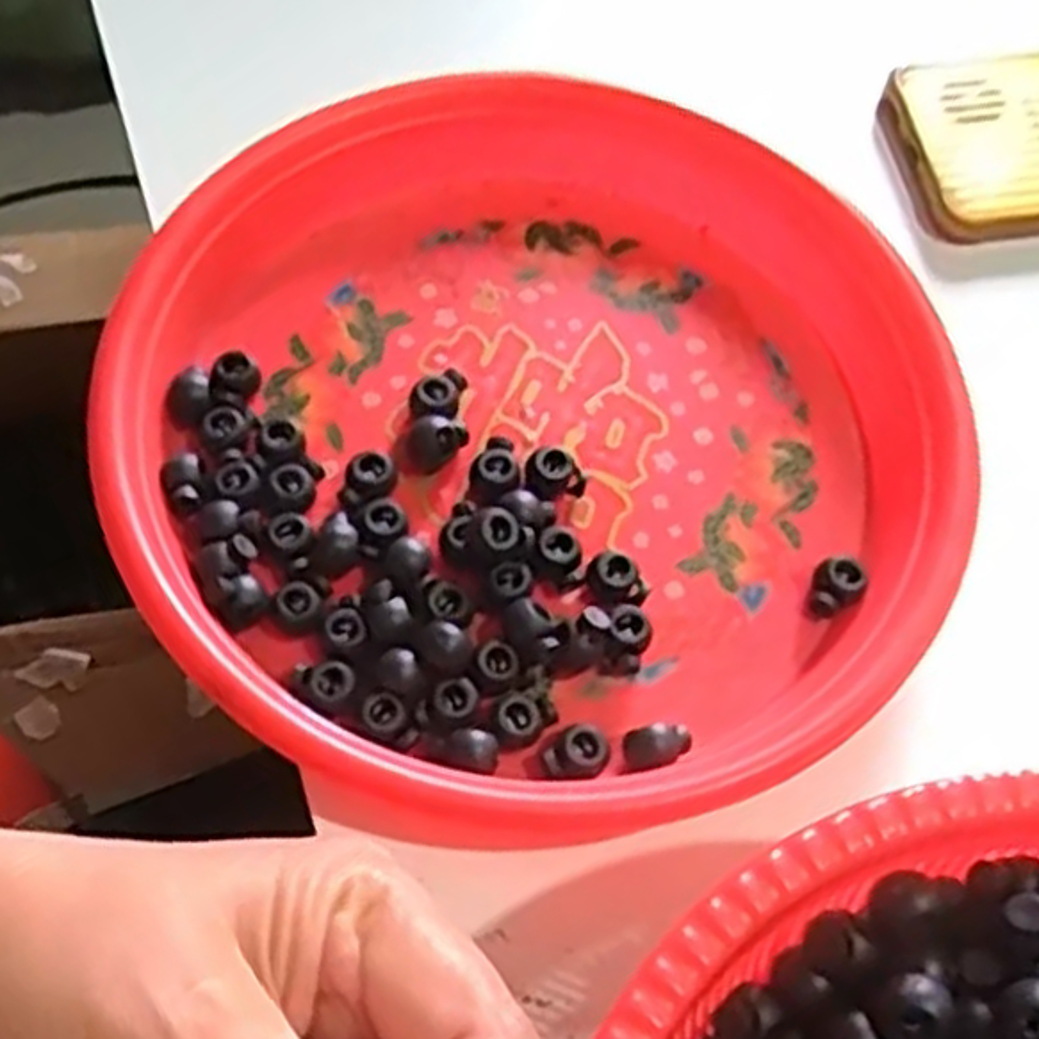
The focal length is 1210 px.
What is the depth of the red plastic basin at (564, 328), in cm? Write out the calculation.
Endpoints: (89, 459), (979, 459)
True size ≈ 27.1 cm
Apparent size = 979 - 89 = 890 px
Depth = focal length * true size / apparent size = 1210 * 27.1 / 890 = 36.8 cm
